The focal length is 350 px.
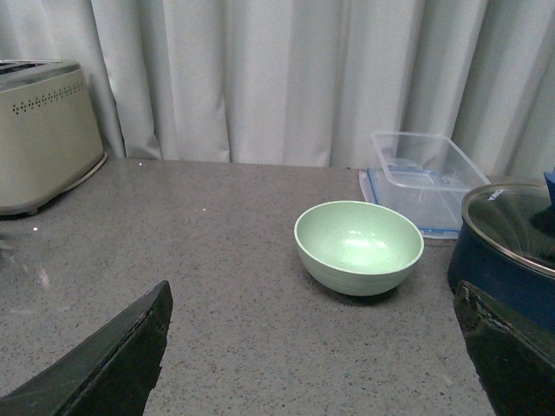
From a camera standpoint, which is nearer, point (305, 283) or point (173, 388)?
point (173, 388)

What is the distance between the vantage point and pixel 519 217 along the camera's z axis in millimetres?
360

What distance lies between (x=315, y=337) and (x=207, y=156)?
1.521 feet

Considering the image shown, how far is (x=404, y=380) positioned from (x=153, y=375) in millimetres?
262

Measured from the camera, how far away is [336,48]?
1.866 feet

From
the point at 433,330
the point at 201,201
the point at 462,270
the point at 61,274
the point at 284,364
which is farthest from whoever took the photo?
the point at 201,201

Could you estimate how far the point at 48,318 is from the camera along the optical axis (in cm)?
34.6

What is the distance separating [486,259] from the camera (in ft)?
1.044

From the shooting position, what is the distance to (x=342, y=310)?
354 millimetres

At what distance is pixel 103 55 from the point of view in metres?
0.587

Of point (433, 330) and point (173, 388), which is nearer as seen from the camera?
point (173, 388)

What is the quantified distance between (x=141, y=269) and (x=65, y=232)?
159mm

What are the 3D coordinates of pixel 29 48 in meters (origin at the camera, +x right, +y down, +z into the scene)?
(-0.449, -0.297, 0.619)

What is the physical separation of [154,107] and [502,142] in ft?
2.148

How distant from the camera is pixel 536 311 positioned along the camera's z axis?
29.1cm

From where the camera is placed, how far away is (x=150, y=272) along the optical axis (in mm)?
406

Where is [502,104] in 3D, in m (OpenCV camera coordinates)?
(0.393, -0.189, 0.598)
